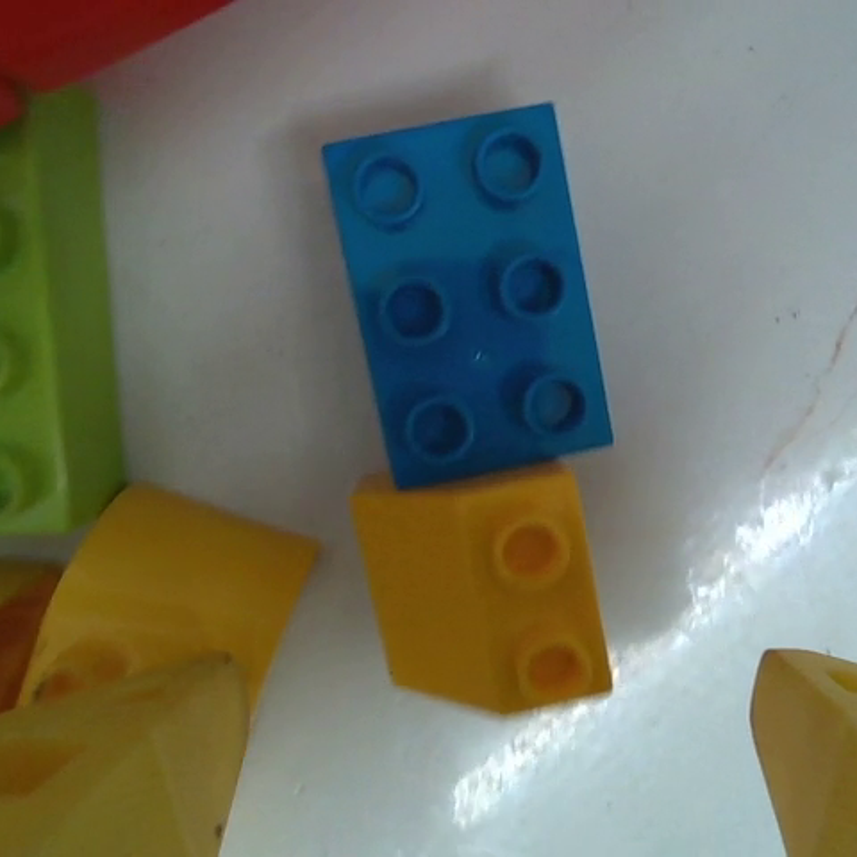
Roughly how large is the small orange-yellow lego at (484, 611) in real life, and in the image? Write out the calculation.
Real span ≈ 3.1 cm
Endpoints: (462, 482), (503, 713)
Span in pixels = √((503 − 462)² + (713 − 482)²) = 235 px
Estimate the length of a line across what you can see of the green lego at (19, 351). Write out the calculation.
Real span ≈ 5.6 cm
Endpoints: (19, 116), (19, 534)
Span in pixels = 534 − 116 = 418 px
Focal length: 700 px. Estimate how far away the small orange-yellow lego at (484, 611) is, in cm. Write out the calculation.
Depth = focal length × real span / span in pixels = 700 × 3.1 / 235 = 9.2 cm
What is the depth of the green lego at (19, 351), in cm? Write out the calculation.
Depth = focal length × real span / span in pixels = 700 × 5.6 / 418 = 9.4 cm
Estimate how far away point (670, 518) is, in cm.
12.3
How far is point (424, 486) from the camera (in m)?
0.099
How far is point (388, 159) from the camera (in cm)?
9.2
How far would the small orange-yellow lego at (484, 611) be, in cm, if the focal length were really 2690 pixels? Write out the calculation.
Depth = focal length × real span / span in pixels = 2690 × 3.1 / 235 = 35.5 cm
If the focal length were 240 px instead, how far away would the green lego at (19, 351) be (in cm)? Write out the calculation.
Depth = focal length × real span / span in pixels = 240 × 5.6 / 418 = 3.2 cm
